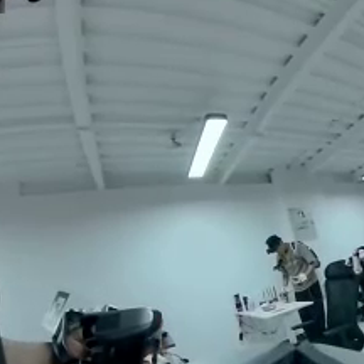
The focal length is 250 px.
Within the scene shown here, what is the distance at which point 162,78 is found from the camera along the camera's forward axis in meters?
2.30

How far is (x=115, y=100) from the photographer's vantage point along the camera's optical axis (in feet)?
8.25

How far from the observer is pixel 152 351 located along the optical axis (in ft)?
0.91

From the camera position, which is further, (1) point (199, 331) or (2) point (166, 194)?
(2) point (166, 194)

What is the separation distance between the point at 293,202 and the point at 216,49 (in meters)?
2.84

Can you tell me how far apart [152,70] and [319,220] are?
3398 millimetres

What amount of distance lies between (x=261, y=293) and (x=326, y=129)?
252.9cm

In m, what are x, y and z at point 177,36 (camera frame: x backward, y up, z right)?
(-1.904, 1.076, -0.092)

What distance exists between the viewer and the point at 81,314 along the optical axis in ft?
0.99

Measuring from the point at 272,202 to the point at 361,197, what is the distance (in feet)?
6.86

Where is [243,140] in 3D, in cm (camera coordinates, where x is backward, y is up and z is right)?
(-304.9, 50.7, 70.8)

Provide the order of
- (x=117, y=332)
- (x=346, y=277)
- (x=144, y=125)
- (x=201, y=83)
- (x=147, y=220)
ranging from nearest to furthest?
(x=117, y=332), (x=346, y=277), (x=201, y=83), (x=144, y=125), (x=147, y=220)

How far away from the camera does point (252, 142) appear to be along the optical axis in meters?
2.93

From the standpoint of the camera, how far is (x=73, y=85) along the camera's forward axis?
2.03 m

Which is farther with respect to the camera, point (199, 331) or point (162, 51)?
point (199, 331)

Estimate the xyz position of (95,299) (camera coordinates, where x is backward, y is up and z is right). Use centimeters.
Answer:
(-316.2, -138.4, -115.3)

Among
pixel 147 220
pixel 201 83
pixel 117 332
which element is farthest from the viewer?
pixel 147 220

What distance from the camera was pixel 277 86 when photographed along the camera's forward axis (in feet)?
7.40

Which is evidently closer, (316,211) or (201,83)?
(201,83)

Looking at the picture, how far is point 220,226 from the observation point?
369.5 centimetres

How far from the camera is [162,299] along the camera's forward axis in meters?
3.22

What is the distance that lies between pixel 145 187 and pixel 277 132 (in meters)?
1.98

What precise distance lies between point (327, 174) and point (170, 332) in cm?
382.3
